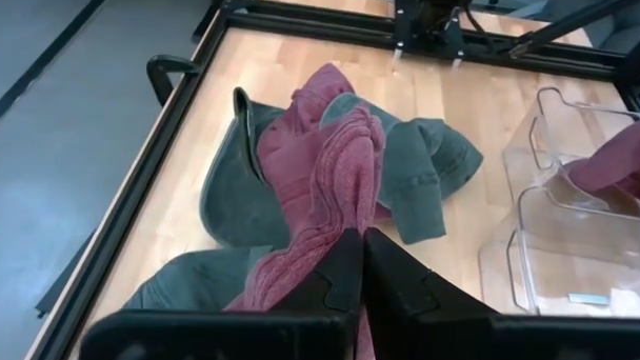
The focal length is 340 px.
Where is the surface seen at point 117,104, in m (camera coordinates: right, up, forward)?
(-0.952, 0.354, 1.608)

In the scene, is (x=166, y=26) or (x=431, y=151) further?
(x=166, y=26)

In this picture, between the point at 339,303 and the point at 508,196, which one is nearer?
the point at 339,303

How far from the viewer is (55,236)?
1238 millimetres

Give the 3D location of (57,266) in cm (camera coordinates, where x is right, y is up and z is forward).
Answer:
(-90.5, -30.0, 117.8)

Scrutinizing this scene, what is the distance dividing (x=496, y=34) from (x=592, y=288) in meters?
0.478

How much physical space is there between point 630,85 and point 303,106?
1.967 feet

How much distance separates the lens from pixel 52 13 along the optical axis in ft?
6.412

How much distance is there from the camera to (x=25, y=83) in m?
1.643

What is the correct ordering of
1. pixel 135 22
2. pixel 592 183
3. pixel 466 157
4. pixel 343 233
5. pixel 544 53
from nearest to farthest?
pixel 343 233 < pixel 592 183 < pixel 466 157 < pixel 544 53 < pixel 135 22

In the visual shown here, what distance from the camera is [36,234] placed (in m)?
1.239

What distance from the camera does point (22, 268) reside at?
1167mm

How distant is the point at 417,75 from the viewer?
1.908 ft

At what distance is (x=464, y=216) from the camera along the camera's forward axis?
0.433 metres

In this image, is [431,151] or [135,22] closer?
[431,151]

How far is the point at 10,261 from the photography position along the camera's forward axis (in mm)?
1178

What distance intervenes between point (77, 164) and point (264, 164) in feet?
4.541

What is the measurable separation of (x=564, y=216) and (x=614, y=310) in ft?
0.404

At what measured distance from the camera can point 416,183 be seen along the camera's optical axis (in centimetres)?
34.6

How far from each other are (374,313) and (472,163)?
0.389 metres

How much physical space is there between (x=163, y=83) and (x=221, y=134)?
0.469ft

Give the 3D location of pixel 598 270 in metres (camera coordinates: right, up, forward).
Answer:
(0.338, -0.109, 0.403)

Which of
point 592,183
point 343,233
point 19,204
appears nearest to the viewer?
point 343,233
